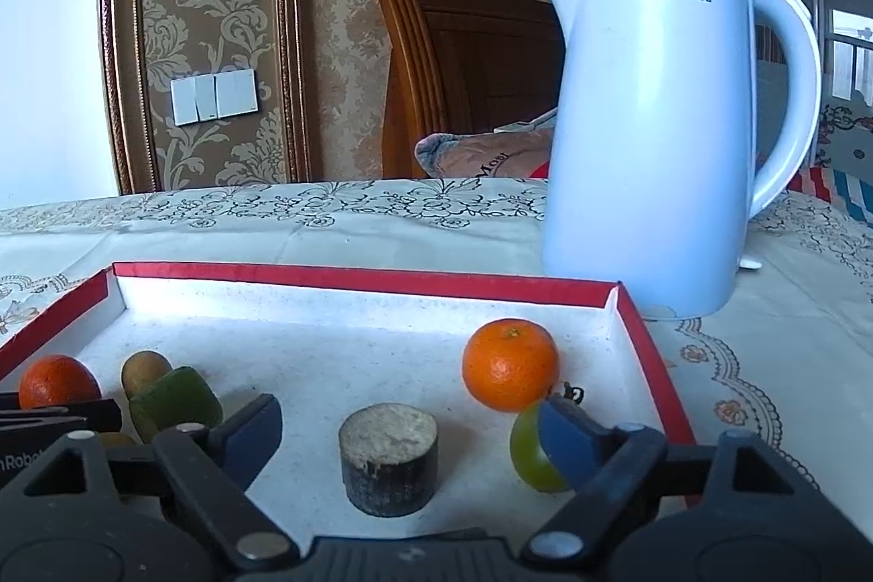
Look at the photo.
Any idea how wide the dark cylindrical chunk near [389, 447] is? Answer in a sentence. The real-world width of the dark cylindrical chunk near [389, 447] is close to 3.1cm.
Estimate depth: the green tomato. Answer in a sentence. The camera sees the green tomato at a depth of 16.4cm.
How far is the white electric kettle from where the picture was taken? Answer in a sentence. Looking through the camera, the white electric kettle is about 26.8cm away.
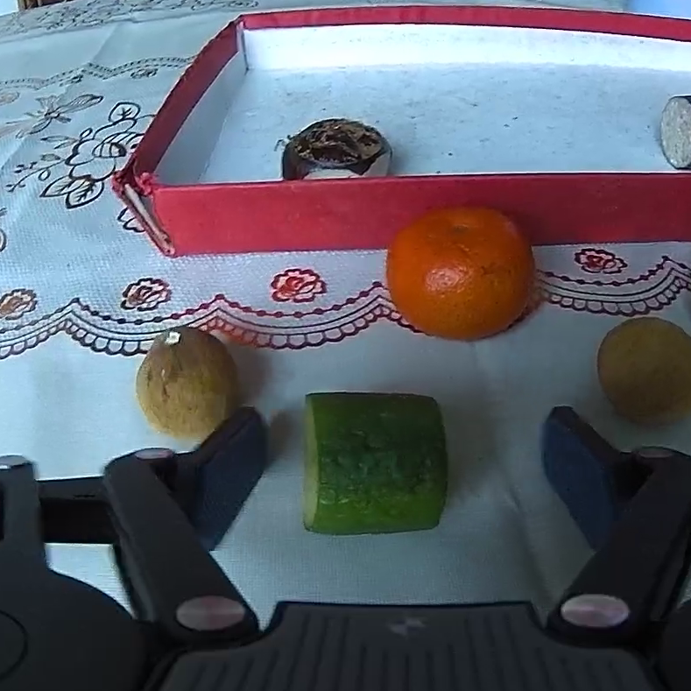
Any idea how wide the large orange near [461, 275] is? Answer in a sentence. The real-world width of the large orange near [461, 275] is close to 4.3cm.
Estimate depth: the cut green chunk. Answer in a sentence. The camera sees the cut green chunk at a depth of 13.3cm.
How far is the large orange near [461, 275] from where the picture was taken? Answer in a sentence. Looking through the camera, the large orange near [461, 275] is about 18.2cm away.
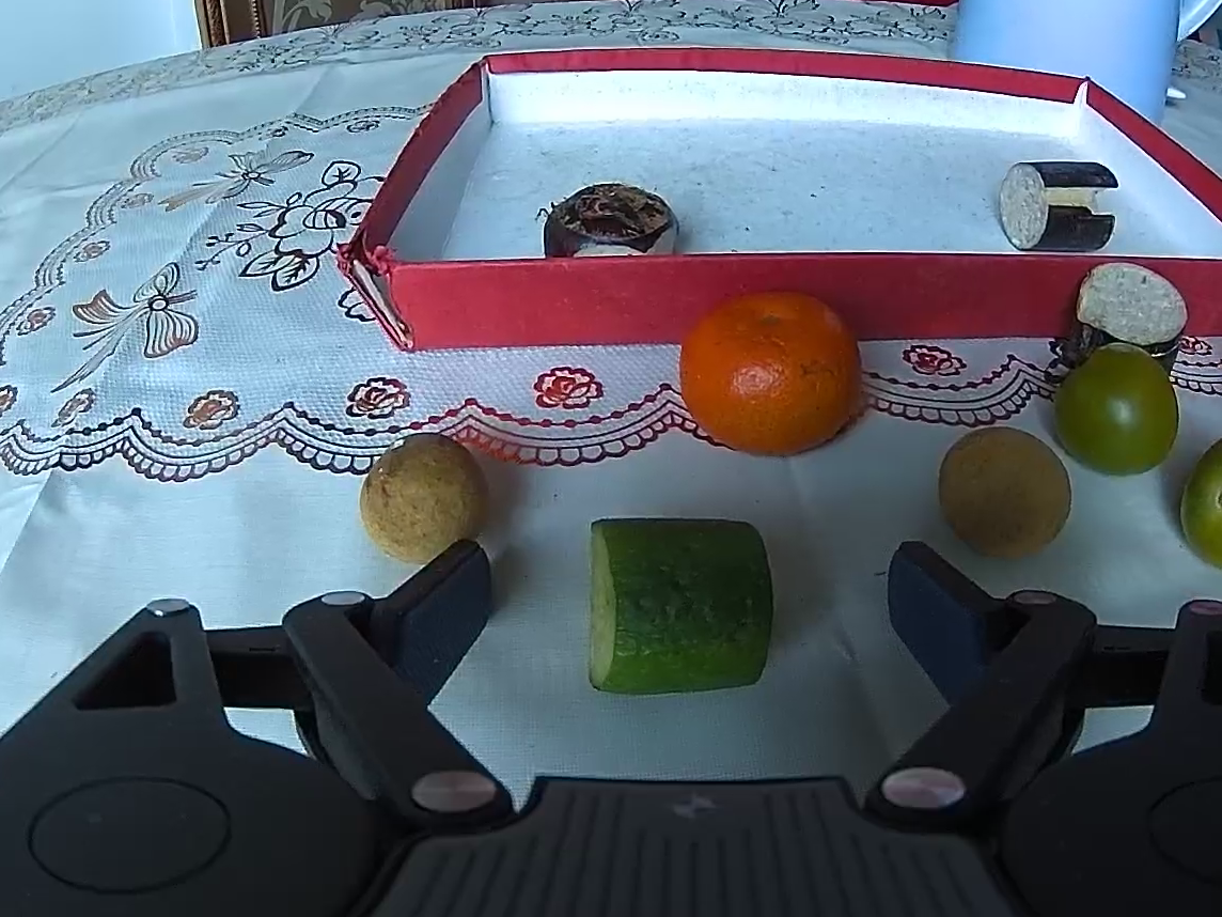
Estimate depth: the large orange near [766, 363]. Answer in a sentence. The camera sees the large orange near [766, 363] at a depth of 18.3cm.
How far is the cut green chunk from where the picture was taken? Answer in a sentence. Looking through the camera, the cut green chunk is about 13.0cm away.
